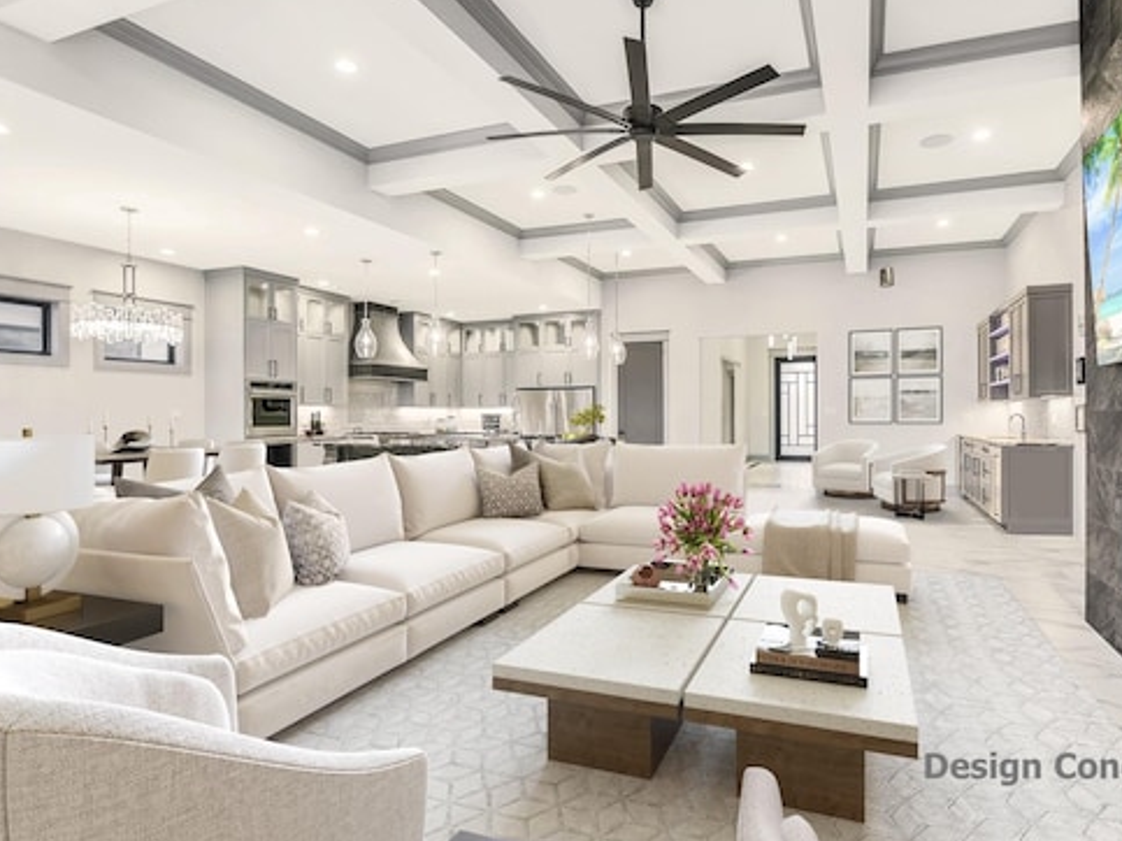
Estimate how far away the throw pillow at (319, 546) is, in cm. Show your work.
Edge pixels: (307, 494), (328, 583)
Physical span ≈ 38.4 cm
Apparent span = √((328 − 307)² + (583 − 494)²) = 91 px
Focal length ≈ 670 px
Depth = focal length × physical span / apparent span = 670 × 38.4 / 91 = 282.7 cm
